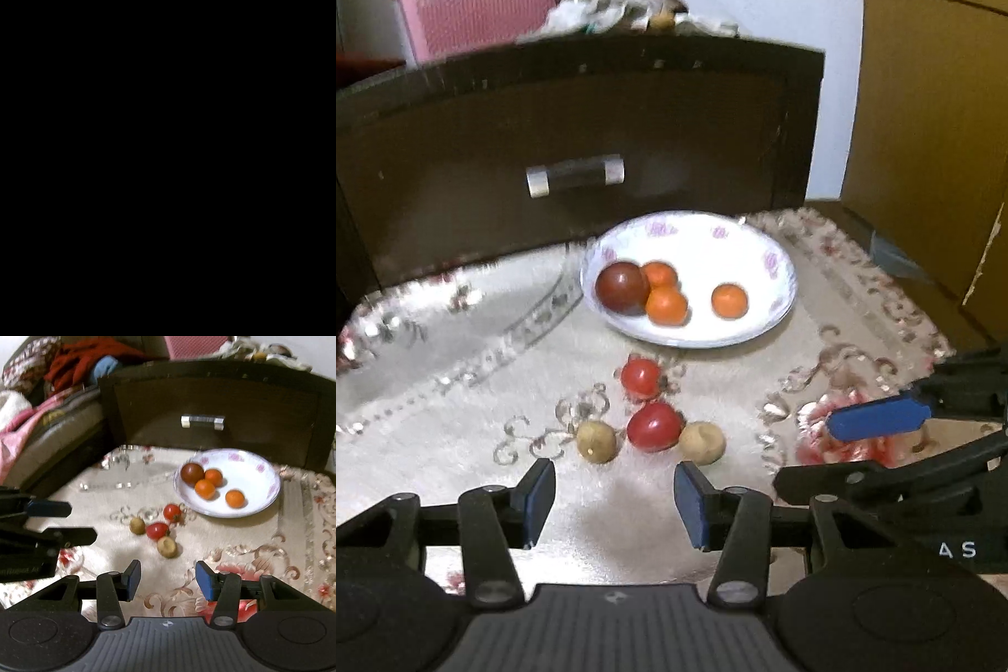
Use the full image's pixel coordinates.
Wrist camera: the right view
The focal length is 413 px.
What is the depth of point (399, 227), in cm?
34.5
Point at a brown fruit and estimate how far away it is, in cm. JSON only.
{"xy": [596, 442], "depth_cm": 24.8}
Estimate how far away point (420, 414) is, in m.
0.287
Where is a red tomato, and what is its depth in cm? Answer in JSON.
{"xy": [655, 426], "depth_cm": 24.8}
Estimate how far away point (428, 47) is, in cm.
36.3
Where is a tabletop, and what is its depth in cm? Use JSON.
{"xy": [418, 421], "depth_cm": 28.2}
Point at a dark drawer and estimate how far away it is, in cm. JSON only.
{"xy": [556, 155], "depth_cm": 33.8}
